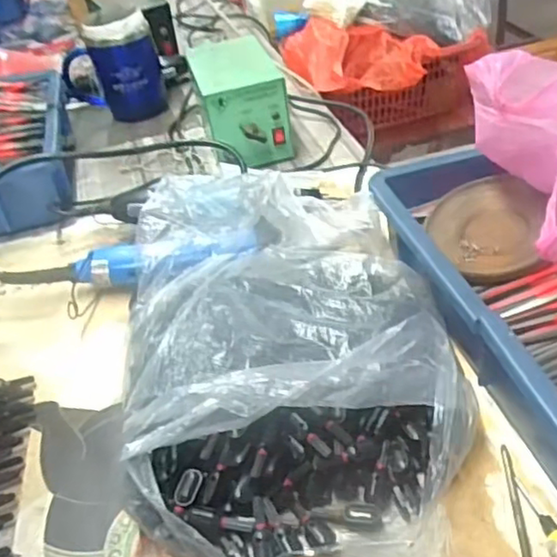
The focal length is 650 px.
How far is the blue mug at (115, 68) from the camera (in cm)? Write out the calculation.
Endpoints: (119, 10), (119, 121)
Real size ≈ 14.9 cm
Apparent size = 121 - 10 = 111 px
Distance = focal length × real size / apparent size = 650 × 14.9 / 111 = 87.3 cm
